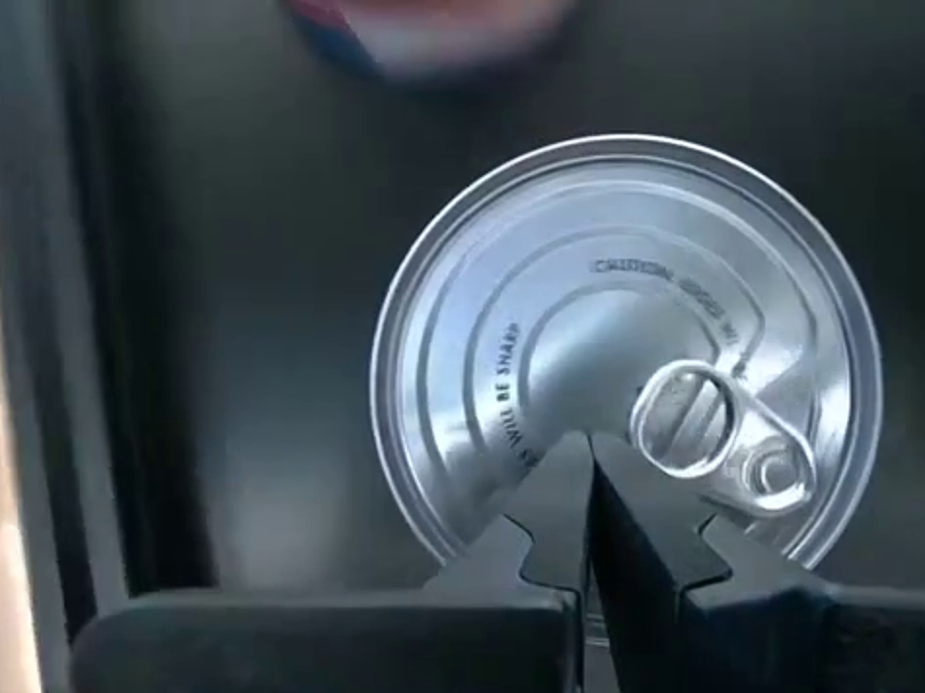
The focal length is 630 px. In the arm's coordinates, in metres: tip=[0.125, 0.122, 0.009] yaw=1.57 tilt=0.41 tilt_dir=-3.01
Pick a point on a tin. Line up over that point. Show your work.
Tin: pixel (628, 351)
Going straight down, the gripper lands at: (590, 452)
Error right in the image ~ 0.007 m
Error up in the image ~ 0.020 m
Image right, in the arm's axes = (cos(yaw), sin(yaw)) = (cos(1.57), sin(1.57)) = (0.001, 1.000)
Image up, in the arm's axes = (-sin(yaw), cos(yaw)) = (-1.000, 0.001)
Move = error right * image right + error up * image up = 0.007 * (0.001, 1.000) + 0.020 * (-1.000, 0.001) = (-0.020, 0.007) m
Target = tip + move = (0.125, 0.122) + (-0.020, 0.007) = (0.105, 0.129) m
Distance to move = sqrt((-0.020)**2 + 0.007**2) = 0.021 m
Lined up to begin with (within 0.02 m)? 0.021 >= 0.02, so no
